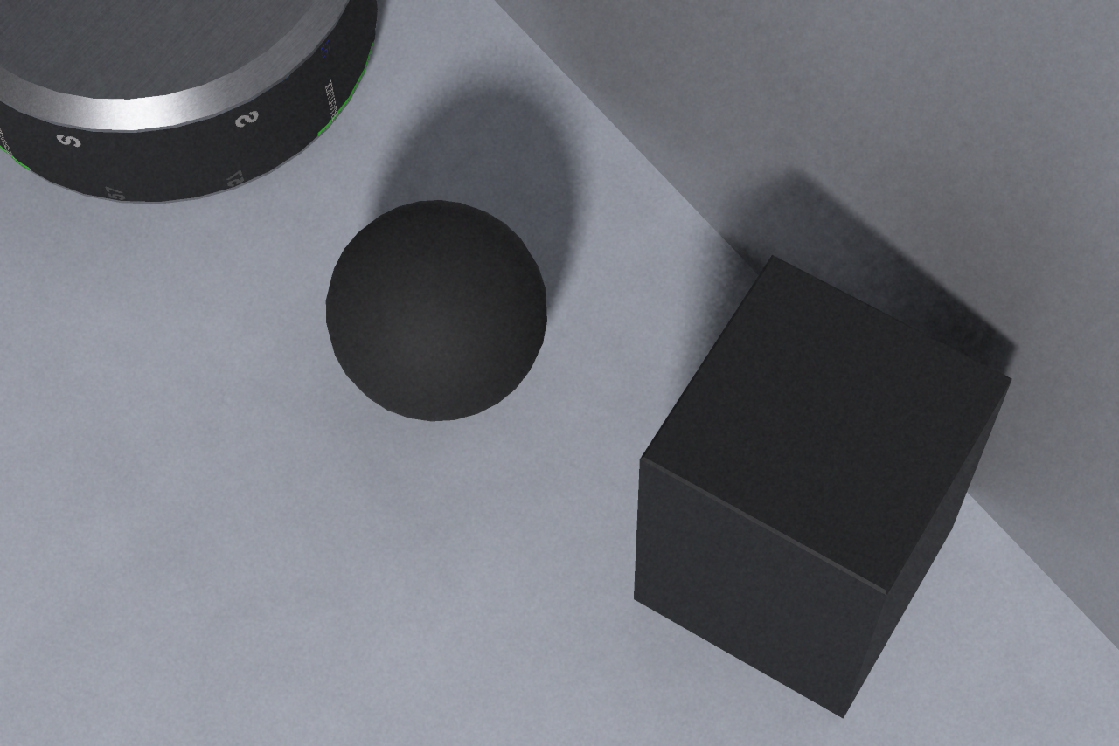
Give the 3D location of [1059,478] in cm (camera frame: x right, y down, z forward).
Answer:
(8.3, 1.7, 36.1)

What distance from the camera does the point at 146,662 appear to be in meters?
0.386

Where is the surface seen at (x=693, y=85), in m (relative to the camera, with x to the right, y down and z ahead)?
(0.024, -0.051, 0.388)

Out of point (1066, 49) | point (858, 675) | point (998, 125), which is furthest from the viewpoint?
point (858, 675)

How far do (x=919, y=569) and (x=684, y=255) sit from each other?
0.087m

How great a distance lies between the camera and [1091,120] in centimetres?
28.7

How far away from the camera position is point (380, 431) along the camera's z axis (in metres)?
0.404

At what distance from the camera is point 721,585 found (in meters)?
0.357

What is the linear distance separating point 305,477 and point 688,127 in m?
0.096

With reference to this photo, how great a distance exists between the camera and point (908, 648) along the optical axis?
384 mm

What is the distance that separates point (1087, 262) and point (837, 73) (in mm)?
53

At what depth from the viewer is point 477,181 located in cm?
42.7

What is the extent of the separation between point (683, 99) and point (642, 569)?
87 millimetres

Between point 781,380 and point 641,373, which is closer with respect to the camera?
point 781,380

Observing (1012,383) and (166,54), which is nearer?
(1012,383)

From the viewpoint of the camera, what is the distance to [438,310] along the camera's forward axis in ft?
1.222

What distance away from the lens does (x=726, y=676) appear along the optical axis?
38.3cm
